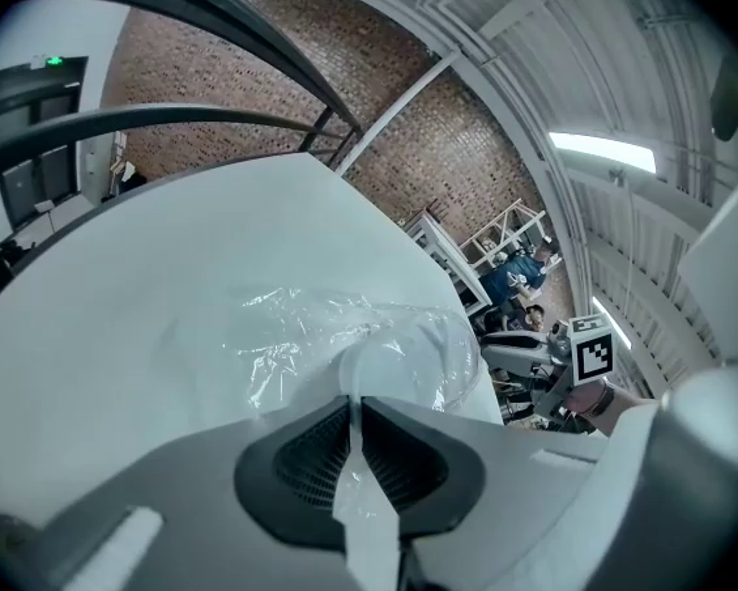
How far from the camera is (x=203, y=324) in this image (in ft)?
0.315

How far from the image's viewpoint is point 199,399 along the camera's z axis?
73 mm

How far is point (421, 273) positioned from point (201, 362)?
44.9 centimetres

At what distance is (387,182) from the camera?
8.060 feet

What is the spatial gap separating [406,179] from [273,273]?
279.4 cm

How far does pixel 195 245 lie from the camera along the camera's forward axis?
11.7cm

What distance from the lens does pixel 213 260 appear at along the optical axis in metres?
0.123

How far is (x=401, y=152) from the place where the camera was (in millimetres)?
2199

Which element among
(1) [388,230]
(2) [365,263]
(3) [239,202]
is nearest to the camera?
(3) [239,202]

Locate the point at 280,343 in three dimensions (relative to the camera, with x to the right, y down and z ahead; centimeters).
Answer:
(-6.4, 3.5, 13.2)

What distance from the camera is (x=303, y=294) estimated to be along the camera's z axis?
172 mm

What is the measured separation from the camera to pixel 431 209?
2.656 metres

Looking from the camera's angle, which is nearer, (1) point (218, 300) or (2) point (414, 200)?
(1) point (218, 300)

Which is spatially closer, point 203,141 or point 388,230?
point 388,230

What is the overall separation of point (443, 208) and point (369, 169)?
3.831 feet

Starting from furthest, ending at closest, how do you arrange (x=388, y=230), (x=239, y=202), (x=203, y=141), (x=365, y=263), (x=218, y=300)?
1. (x=203, y=141)
2. (x=388, y=230)
3. (x=365, y=263)
4. (x=239, y=202)
5. (x=218, y=300)

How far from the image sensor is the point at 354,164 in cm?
231.2

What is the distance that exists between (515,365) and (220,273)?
345 mm

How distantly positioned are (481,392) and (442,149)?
9.309 ft

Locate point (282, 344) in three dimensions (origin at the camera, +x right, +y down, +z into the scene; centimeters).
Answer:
(-6.3, 3.6, 13.3)

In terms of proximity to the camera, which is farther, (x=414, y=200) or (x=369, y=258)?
(x=414, y=200)

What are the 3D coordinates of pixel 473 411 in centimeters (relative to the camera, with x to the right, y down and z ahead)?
(15.9, 17.2, 25.4)

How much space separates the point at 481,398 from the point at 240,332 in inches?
14.83
